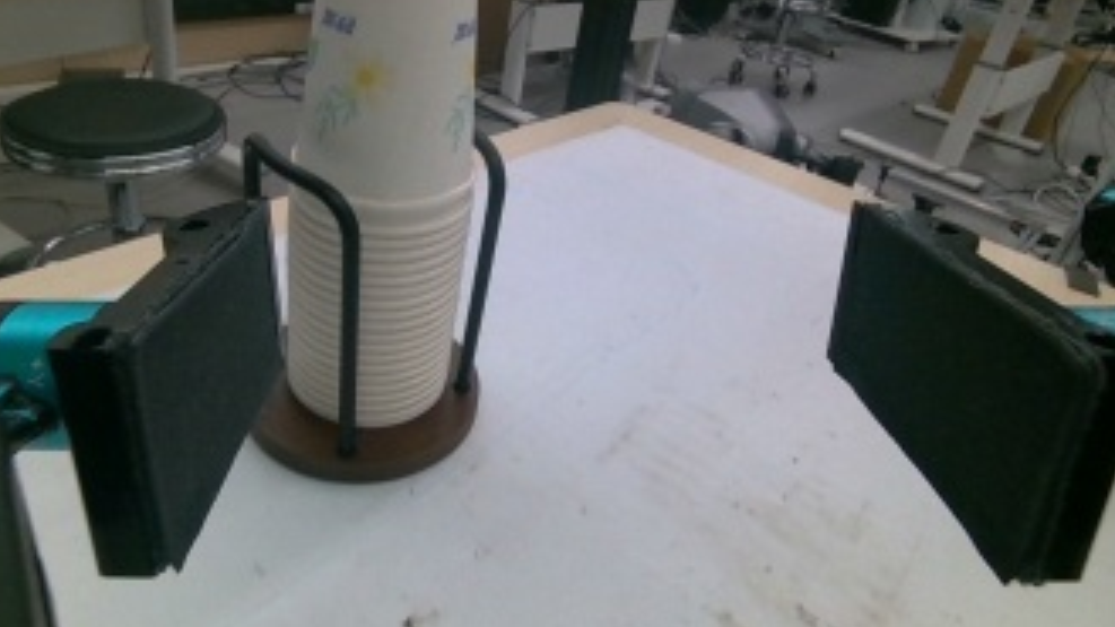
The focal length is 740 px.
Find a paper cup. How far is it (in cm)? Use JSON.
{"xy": [388, 106], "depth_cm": 24.2}
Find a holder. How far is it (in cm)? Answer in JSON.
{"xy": [330, 449], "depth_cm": 29.8}
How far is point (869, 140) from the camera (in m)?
2.635
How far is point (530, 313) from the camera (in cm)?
41.6
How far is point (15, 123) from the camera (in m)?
1.032
